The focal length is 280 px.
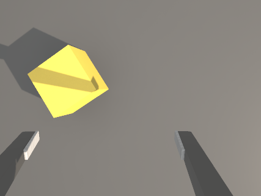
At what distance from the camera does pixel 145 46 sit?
0.731 ft

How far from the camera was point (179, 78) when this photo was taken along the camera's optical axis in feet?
0.720

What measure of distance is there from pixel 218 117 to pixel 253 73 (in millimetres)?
42

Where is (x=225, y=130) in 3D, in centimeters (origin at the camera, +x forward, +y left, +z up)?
(21.6, -7.2, -2.5)

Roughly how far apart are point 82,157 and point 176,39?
12.2 centimetres

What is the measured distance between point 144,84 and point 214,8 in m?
0.078

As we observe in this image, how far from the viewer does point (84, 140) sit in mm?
234

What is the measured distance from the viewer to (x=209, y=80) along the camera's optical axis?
21.6 centimetres

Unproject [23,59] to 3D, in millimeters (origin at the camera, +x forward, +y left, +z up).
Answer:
(240, 93, 34)

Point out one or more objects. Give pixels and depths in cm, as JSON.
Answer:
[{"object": "cube", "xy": [67, 80], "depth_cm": 19.5}]

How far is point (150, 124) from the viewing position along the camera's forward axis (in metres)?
0.224

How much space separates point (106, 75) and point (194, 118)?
0.254 feet

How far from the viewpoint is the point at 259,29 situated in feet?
0.686

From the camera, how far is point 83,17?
0.230m

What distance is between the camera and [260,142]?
0.696ft
